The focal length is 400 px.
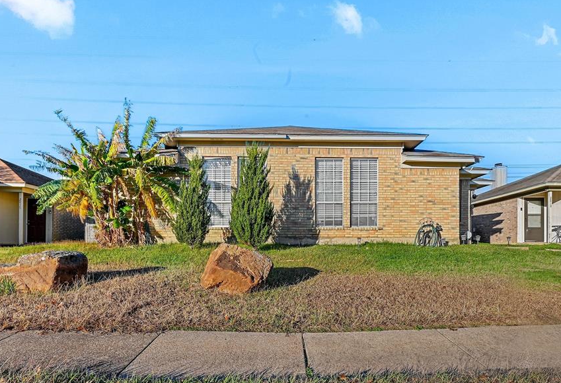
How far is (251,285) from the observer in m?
6.41

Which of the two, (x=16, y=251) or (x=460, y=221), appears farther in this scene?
(x=460, y=221)

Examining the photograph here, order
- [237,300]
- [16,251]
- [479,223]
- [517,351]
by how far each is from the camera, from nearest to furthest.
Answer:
[517,351], [237,300], [16,251], [479,223]

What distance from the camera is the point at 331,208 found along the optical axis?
44.6 feet

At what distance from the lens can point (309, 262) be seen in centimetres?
951

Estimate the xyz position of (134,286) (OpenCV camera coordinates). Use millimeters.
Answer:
(-2394, 1567, 6605)

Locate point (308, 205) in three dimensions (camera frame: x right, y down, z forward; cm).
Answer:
(93, 46, 1342)

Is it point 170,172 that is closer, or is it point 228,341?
point 228,341

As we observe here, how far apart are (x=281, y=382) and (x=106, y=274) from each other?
5832 millimetres

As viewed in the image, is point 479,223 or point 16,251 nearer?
point 16,251

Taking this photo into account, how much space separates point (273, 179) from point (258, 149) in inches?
65.1

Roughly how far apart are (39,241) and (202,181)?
1258cm

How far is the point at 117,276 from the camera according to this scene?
7.73 metres

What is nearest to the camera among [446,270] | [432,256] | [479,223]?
[446,270]

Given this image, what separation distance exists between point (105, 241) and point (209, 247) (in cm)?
358

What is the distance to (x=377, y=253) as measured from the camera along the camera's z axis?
10.8m

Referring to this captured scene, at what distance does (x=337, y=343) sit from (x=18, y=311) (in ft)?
13.6

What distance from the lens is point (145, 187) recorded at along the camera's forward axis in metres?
12.9

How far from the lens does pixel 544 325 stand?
5.13m

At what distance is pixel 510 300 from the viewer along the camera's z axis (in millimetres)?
6185

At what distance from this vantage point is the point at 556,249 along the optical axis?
12785 mm

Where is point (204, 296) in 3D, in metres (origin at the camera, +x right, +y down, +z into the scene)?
(-1.16, 1.62, 6.15)

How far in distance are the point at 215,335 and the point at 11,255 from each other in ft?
31.7
